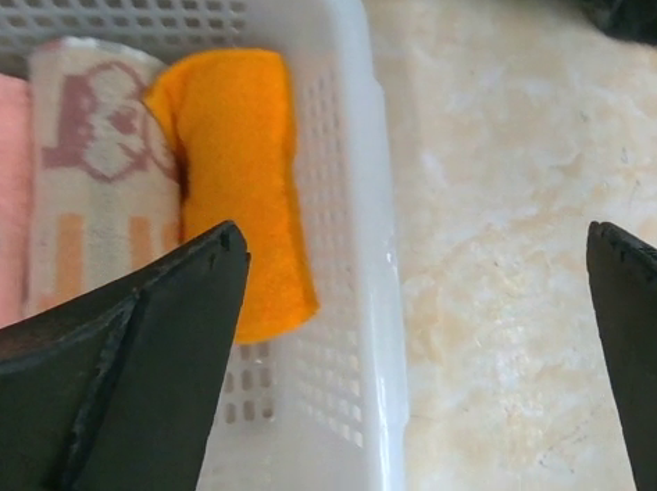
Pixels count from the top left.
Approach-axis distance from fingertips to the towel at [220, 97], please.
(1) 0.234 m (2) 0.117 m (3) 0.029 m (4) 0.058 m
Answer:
2
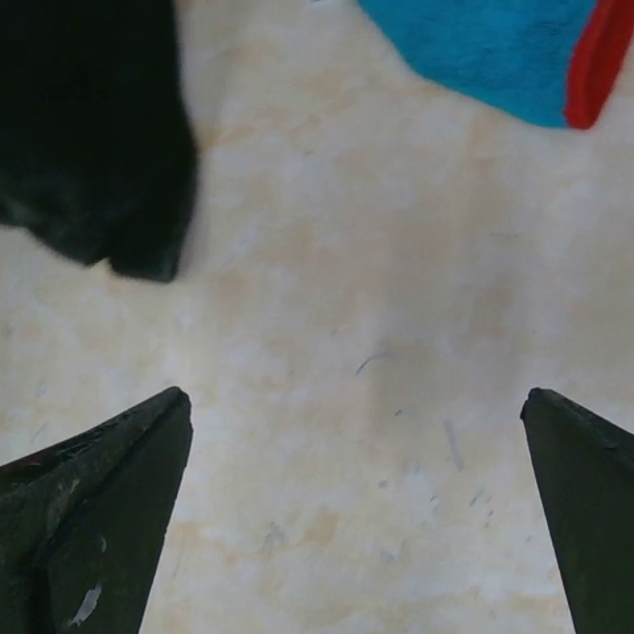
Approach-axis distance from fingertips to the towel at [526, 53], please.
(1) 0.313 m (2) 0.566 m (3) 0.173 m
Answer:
3
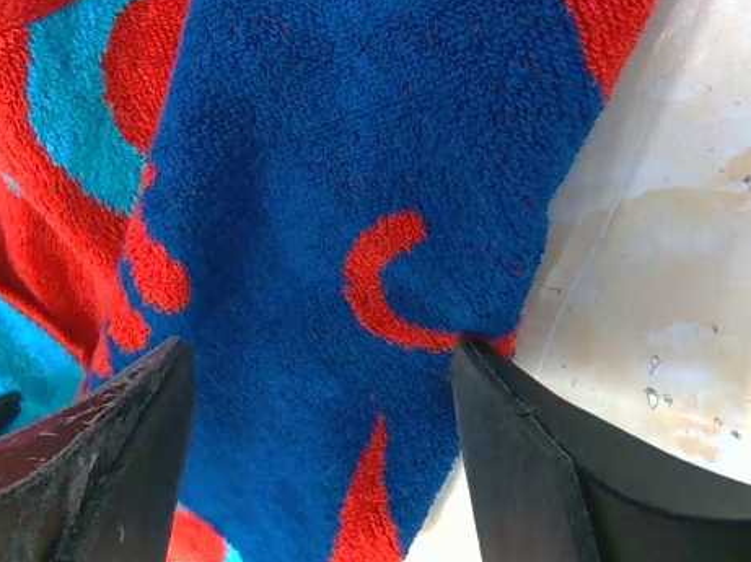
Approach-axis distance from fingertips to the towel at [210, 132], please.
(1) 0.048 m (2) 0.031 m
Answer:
2
